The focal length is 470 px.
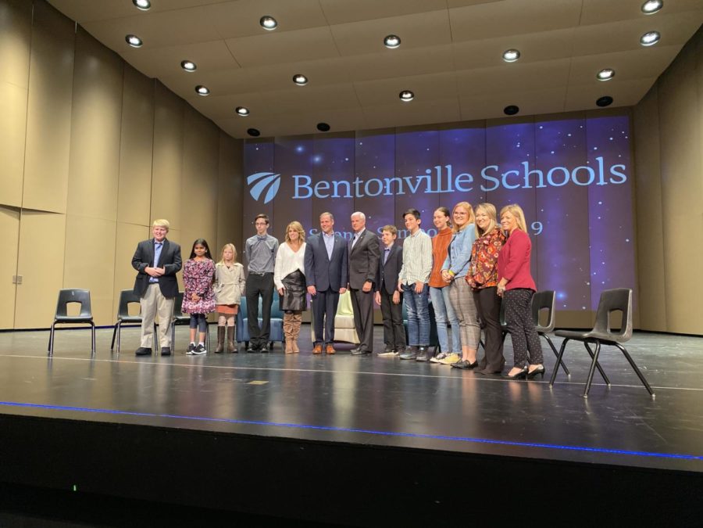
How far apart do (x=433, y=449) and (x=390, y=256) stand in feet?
10.9

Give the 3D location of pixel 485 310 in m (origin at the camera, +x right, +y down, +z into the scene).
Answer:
(0.99, 0.34, 3.46)

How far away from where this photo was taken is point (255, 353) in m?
4.74

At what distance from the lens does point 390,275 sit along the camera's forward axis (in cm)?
471

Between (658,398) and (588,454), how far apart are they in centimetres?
143

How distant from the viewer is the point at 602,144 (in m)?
9.37

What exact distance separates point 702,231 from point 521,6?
4165 millimetres

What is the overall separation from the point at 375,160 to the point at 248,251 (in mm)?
6118

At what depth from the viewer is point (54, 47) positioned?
22.6ft

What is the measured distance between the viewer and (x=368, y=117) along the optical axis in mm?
10062

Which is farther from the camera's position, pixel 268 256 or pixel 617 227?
pixel 617 227

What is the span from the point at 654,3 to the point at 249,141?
833cm

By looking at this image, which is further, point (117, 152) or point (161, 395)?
point (117, 152)

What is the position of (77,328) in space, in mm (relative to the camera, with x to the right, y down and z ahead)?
(-4278, 1001, 7289)

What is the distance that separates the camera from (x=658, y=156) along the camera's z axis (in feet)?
27.2

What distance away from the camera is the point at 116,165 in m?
7.91

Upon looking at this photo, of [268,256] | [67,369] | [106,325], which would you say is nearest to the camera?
[67,369]

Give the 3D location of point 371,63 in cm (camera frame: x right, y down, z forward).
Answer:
(34, -345, 804)

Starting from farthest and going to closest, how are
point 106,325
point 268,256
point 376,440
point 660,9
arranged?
point 106,325 > point 660,9 > point 268,256 > point 376,440

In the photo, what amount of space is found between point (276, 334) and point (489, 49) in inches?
224

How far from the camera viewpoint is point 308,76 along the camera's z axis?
8484mm

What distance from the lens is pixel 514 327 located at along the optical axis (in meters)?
3.22

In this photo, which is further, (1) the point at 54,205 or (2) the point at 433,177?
(2) the point at 433,177
